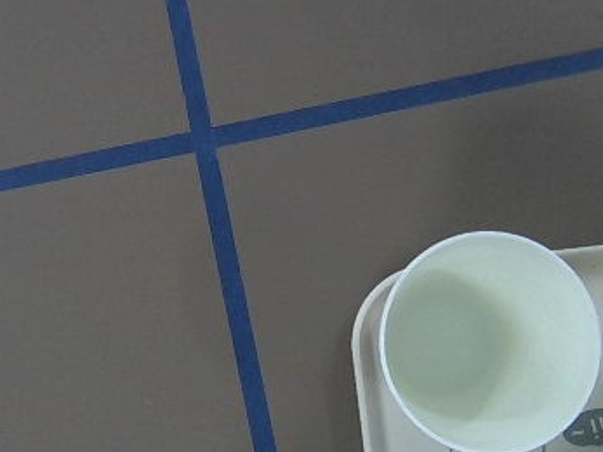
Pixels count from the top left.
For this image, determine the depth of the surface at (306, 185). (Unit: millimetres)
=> Roughly 377mm
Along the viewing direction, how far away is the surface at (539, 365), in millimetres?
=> Roughly 327mm
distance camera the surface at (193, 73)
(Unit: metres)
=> Roughly 0.382m
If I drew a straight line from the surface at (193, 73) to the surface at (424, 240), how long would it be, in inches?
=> Roughly 5.2in
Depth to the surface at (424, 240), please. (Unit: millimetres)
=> Roughly 377mm
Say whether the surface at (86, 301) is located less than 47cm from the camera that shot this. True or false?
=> True
